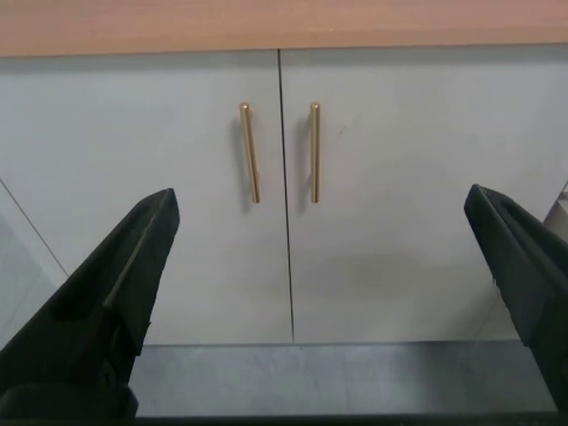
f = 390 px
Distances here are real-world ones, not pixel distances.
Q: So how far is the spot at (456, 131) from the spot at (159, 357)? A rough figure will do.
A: Looks like 891 millimeters.
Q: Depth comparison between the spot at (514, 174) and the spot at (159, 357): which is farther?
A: That's the spot at (159, 357).
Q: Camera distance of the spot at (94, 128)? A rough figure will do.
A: 498 millimeters or so.
